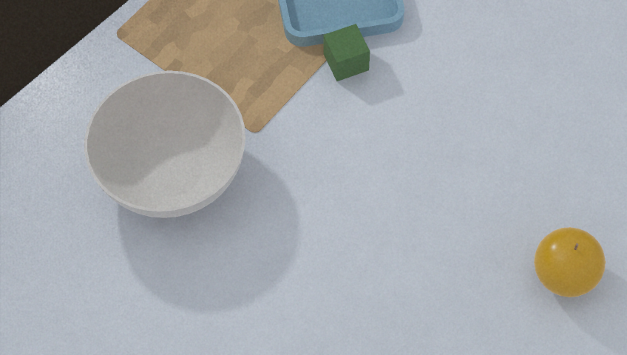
Estimate depth: the cube seen at 346,52. Reply in plain English. About 4.2 feet from the camera.
Distance from point 202,106 to the cube seen at 346,52? Reply in plain English. Best guess: 0.5 feet.
Could you estimate how far the bowl seen at 165,143 is from the camera? Reply in plain English. Looks like 4.2 feet.
For the log: distance between point 273,104 and the bowl seen at 165,143? Reply in plain English. About 0.4 feet.
Give me the range from the camera to point 370,2. Reply in plain English. I'd say 4.5 feet.
Compute the depth of point 469,35 in camera coordinates. Reply in plain English. Close to 4.4 feet.
Tell me how far into the scene point 353,219 sits, measured from the camera. Reply in plain English. Approximately 4.1 feet.
Depth estimate for point 273,104, please. Reply in plain English. I'd say 4.3 feet.
